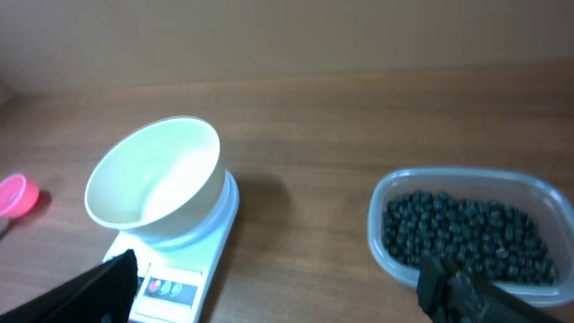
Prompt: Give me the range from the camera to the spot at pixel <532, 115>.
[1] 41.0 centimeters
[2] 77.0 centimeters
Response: 1

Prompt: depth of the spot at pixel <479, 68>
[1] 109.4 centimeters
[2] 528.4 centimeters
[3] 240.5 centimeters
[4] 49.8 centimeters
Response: 4

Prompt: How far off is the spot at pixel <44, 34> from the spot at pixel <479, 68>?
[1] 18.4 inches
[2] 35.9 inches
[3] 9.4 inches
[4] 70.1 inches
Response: 2

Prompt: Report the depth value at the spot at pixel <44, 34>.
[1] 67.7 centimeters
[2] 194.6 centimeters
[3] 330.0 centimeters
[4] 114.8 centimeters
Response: 1

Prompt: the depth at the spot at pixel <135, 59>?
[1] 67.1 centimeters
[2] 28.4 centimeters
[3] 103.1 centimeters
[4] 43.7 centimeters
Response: 1

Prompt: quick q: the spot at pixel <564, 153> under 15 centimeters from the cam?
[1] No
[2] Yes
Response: 1

